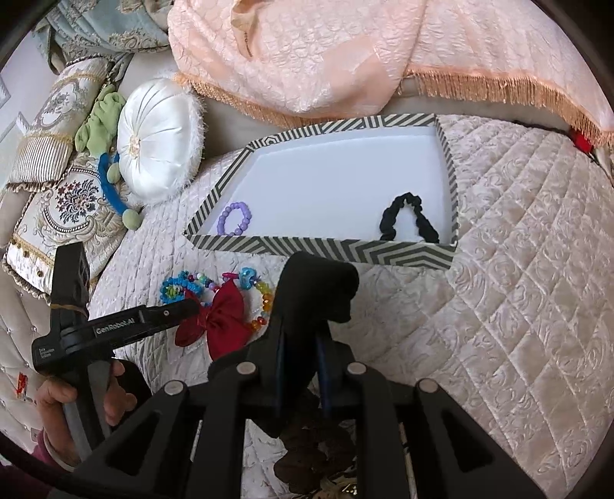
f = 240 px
In this image, is the point at (395, 108) over 20 centimetres away from the camera?
=> Yes.
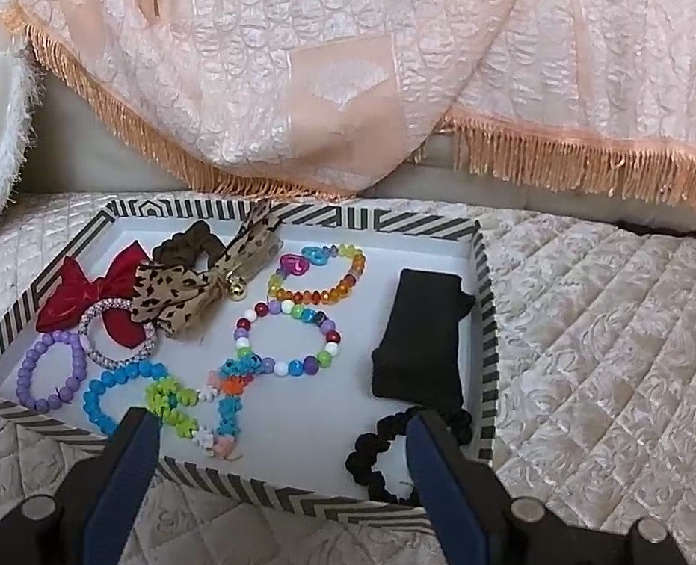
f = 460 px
In this image, is the point at (521, 509) over 5 centimetres away from the camera?
=> Yes.
